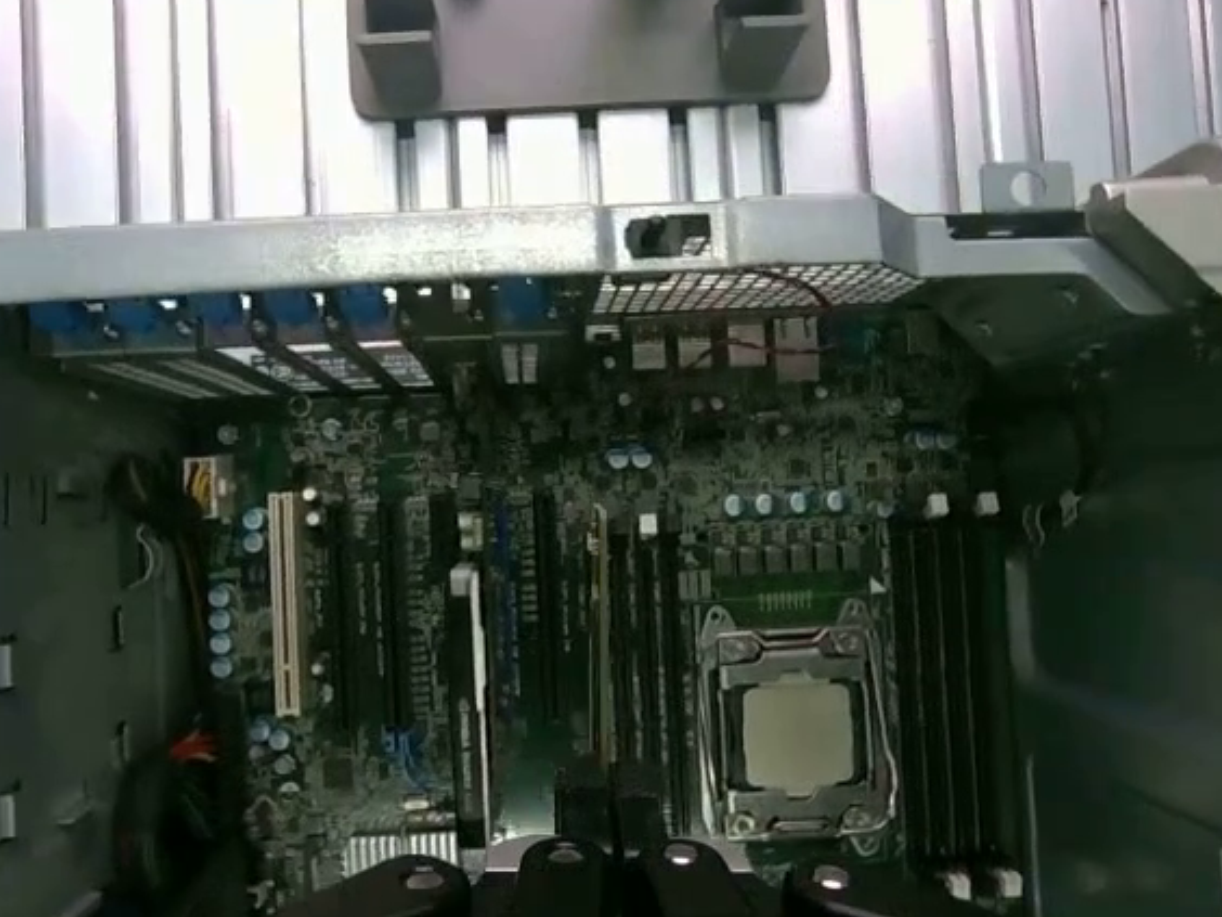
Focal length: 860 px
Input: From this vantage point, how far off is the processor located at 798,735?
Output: Approx. 33.7 cm
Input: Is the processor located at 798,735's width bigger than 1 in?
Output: Yes
